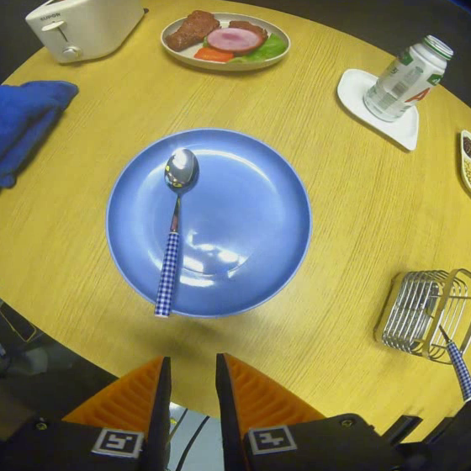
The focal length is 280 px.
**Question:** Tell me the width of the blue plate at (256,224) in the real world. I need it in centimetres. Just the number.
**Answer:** 20.5

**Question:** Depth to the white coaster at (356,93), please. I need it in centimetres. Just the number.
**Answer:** 28.8

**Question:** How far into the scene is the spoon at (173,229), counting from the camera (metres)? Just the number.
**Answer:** 0.271

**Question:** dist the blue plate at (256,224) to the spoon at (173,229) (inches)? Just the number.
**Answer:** 3.3

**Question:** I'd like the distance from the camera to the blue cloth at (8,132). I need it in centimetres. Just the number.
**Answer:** 25.1

